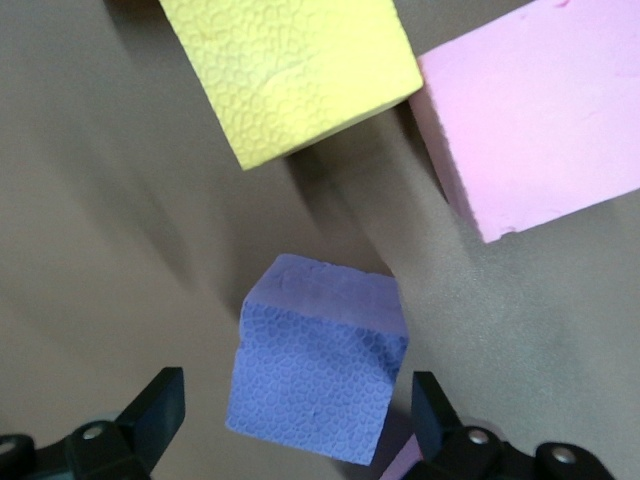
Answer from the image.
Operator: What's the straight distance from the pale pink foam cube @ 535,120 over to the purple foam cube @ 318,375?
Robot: Roughly 10.8 cm.
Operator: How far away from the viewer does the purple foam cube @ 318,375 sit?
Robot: Roughly 14.0 cm.
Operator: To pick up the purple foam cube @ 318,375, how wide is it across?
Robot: Roughly 5.8 cm.
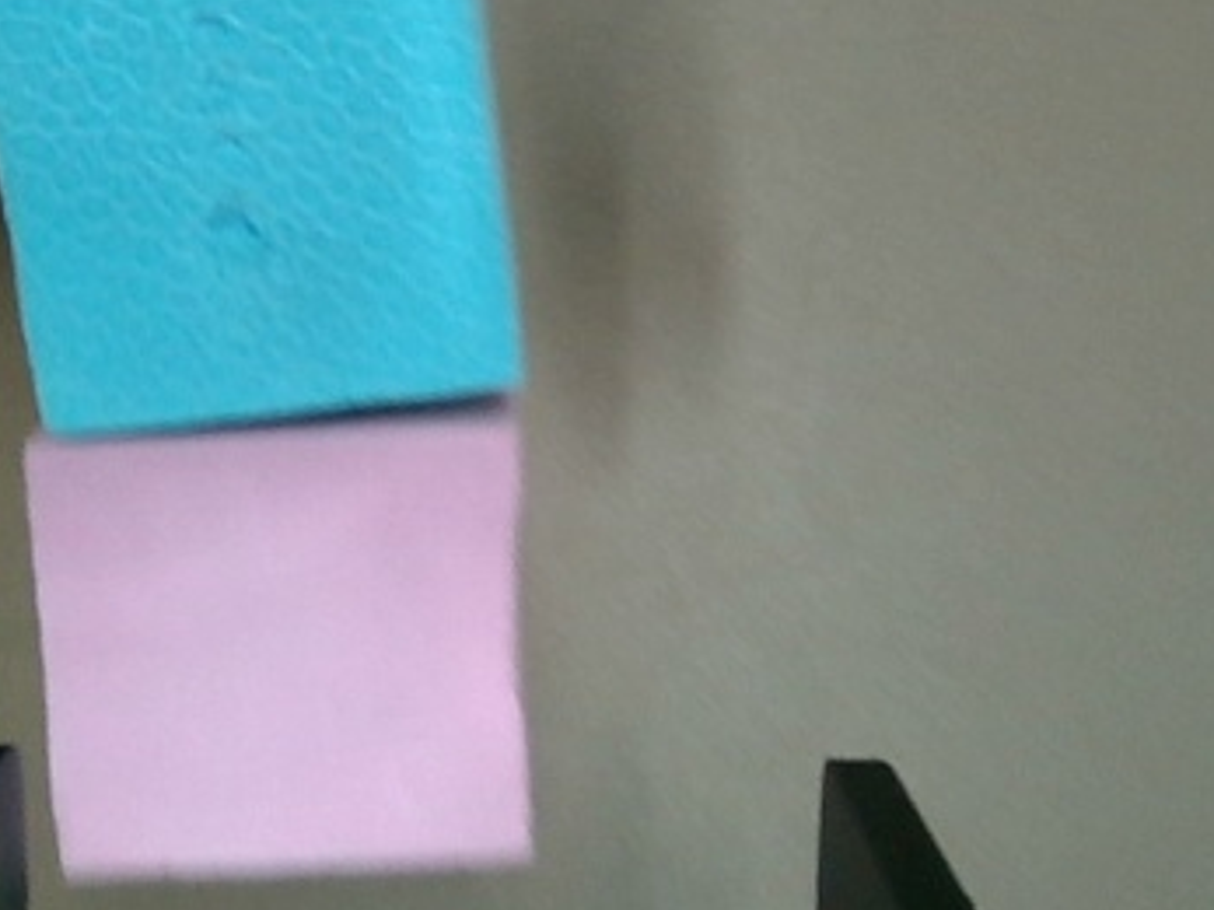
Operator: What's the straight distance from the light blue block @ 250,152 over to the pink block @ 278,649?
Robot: Roughly 5.9 cm.
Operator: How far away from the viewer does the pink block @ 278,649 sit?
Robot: Roughly 16.1 cm.
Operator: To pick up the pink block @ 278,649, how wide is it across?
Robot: Roughly 5.7 cm.
